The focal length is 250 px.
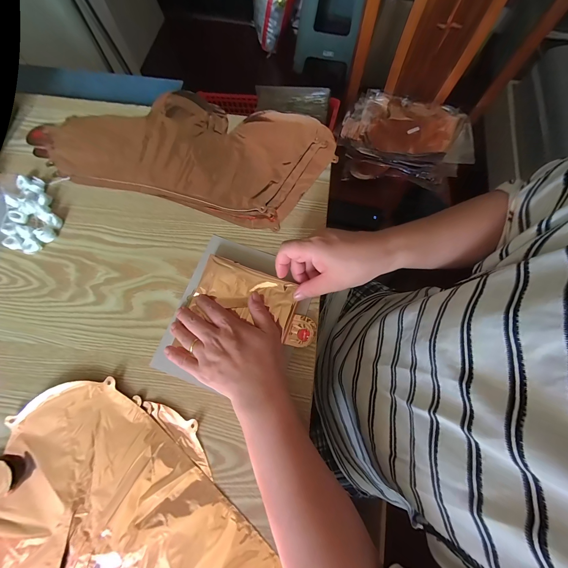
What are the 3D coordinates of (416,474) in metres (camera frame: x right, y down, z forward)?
(0.117, 0.168, 0.218)

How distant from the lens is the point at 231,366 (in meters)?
0.256

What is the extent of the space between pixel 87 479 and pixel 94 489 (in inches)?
0.55

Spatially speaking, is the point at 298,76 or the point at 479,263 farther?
the point at 298,76

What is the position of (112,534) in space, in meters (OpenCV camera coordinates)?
(-0.183, 0.268, 0.264)

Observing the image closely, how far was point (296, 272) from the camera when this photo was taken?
323 mm

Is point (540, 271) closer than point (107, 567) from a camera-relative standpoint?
Yes

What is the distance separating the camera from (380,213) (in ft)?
2.414

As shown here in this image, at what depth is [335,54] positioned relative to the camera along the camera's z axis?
1437 millimetres

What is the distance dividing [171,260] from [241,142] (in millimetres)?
226

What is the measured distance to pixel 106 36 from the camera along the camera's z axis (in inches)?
34.03

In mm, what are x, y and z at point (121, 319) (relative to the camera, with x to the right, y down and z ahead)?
(-216, 47, 329)

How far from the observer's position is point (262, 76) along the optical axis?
1.699 metres

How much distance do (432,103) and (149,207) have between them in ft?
2.741

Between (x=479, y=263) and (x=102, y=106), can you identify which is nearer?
(x=479, y=263)

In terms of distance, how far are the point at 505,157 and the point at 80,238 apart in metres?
1.614

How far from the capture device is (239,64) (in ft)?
5.661

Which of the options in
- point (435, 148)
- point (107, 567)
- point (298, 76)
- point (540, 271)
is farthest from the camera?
point (298, 76)

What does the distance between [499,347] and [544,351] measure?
0.026m

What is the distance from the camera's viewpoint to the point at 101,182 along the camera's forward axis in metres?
0.387

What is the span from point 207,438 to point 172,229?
0.283m

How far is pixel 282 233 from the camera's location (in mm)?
361

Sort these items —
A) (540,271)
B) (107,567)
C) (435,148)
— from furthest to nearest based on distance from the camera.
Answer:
1. (435,148)
2. (107,567)
3. (540,271)
